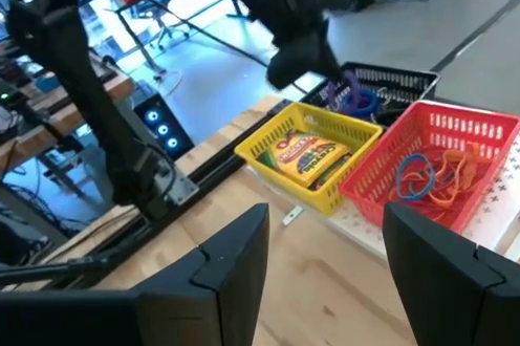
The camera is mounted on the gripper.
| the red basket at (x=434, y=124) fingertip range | 31 centimeters |
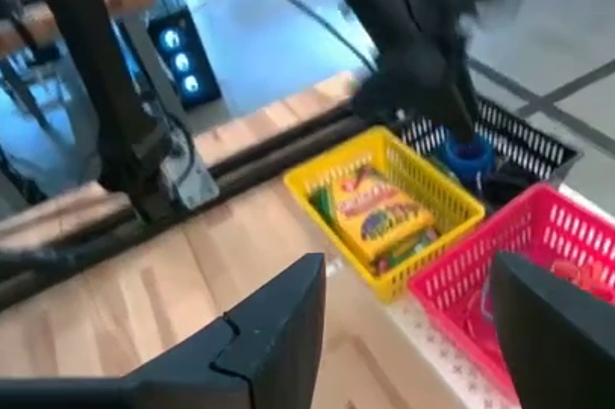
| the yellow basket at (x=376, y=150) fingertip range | 39 centimeters |
